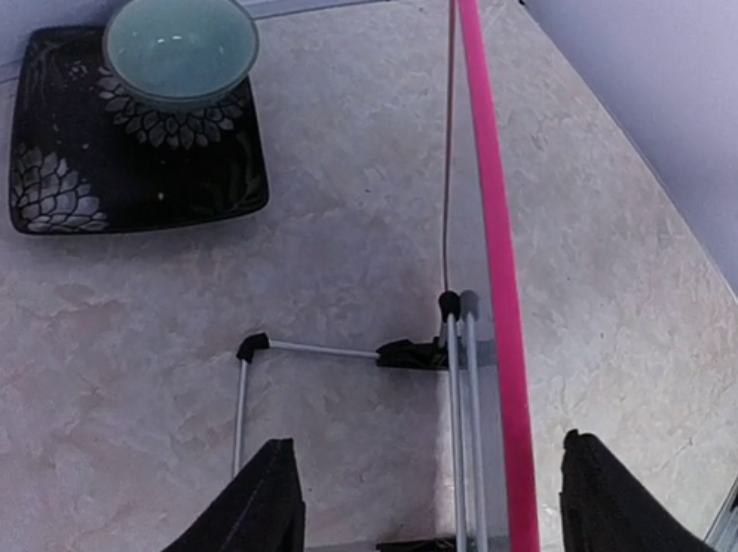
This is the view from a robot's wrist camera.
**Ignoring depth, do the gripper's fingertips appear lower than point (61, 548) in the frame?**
No.

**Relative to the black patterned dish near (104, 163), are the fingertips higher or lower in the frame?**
The fingertips are lower in the frame.

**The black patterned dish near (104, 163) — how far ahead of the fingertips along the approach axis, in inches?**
I'd say 10.0 inches.

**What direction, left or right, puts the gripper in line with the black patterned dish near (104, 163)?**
I'm going with left.

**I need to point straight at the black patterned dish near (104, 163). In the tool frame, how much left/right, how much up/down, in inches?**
Go 9.3 inches left and 1.4 inches down.

